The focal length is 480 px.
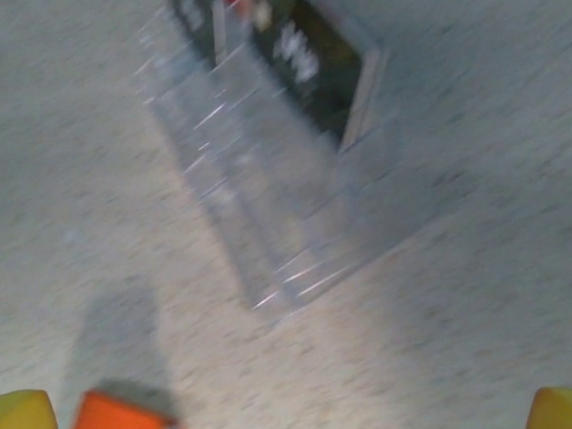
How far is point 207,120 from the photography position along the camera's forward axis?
32.7cm

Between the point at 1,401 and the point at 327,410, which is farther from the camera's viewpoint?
the point at 327,410

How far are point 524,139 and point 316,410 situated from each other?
168mm

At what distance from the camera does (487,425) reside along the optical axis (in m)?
0.197

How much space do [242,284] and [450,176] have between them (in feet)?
0.414

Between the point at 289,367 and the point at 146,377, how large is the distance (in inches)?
3.55

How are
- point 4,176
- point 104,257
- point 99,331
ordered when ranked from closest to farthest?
1. point 99,331
2. point 104,257
3. point 4,176

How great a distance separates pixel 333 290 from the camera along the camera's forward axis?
0.810ft

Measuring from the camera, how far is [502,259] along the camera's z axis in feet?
0.722

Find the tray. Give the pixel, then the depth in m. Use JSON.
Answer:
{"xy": [268, 199], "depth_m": 0.284}

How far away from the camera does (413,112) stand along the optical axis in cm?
26.8

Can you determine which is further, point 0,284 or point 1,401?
point 0,284

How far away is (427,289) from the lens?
0.750ft

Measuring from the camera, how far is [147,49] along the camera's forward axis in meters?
0.384

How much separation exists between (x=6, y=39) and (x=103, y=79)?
0.565ft

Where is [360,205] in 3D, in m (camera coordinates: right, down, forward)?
(0.040, -0.005, 0.258)

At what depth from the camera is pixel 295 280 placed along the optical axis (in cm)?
25.8

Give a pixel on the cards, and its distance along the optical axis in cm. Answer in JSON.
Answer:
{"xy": [305, 52], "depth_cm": 18.6}

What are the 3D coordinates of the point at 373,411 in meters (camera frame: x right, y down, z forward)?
(0.041, 0.092, 0.217)
